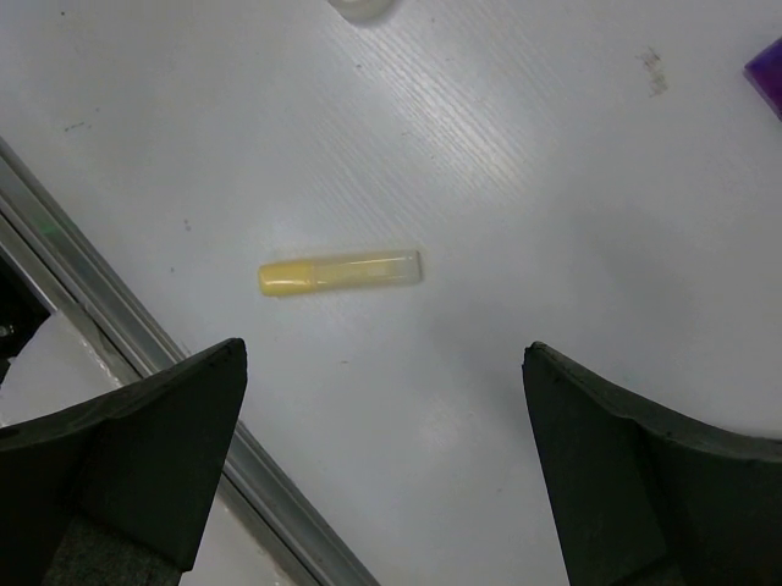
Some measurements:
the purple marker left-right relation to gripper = right
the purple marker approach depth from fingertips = 17.3 centimeters
